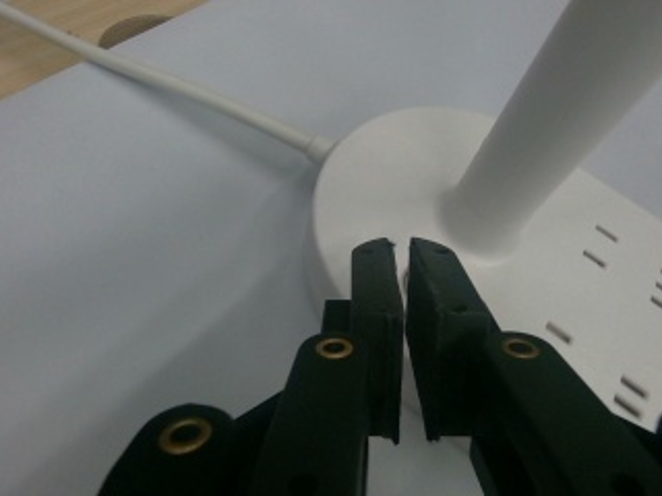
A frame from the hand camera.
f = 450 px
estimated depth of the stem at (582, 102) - 8.3 cm
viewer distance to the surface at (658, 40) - 7.0 cm
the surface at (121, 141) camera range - 17.2 cm
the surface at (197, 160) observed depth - 17.2 cm
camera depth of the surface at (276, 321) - 14.5 cm
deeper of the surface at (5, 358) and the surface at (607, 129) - the surface at (5, 358)
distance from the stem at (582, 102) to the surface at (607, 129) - 1.1 cm
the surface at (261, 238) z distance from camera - 15.9 cm
